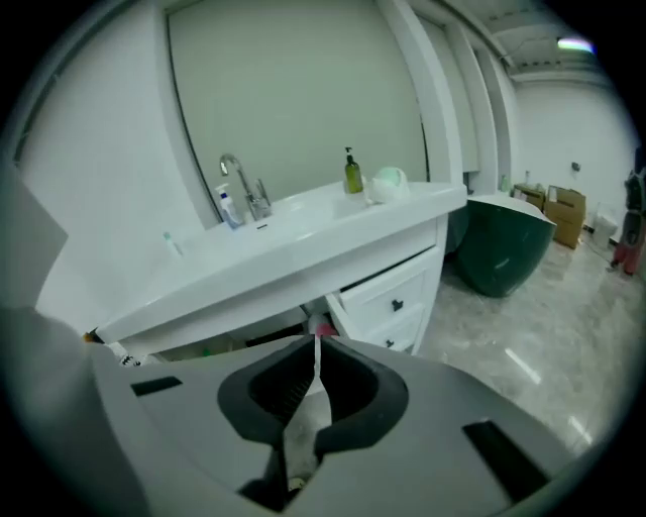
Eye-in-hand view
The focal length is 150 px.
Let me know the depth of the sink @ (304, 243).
8.2 in.
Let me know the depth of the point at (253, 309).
10.5 in.
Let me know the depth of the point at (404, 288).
13.6 in.
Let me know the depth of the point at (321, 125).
26.9 in.
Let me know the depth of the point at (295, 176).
30.2 in.
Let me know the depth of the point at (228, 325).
10.4 in.
